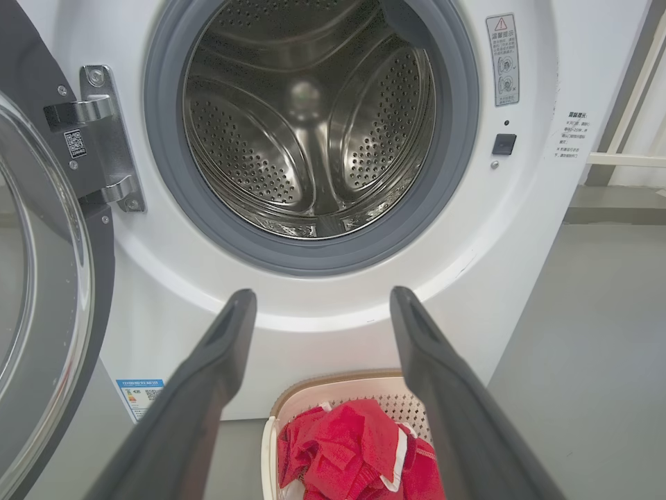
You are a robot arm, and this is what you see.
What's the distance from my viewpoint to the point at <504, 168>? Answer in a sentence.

The point at <504, 168> has a depth from the camera of 38.3 cm.

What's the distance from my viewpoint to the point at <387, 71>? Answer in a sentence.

The point at <387, 71> has a depth from the camera of 62.8 cm.

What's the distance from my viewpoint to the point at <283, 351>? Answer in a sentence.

The point at <283, 351> has a depth from the camera of 50.8 cm.

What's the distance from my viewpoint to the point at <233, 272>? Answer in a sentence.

The point at <233, 272> has a depth from the camera of 43.8 cm.

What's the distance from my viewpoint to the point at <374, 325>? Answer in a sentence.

The point at <374, 325> has a depth from the camera of 47.3 cm.

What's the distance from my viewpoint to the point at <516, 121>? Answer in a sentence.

The point at <516, 121> has a depth from the camera of 35.7 cm.

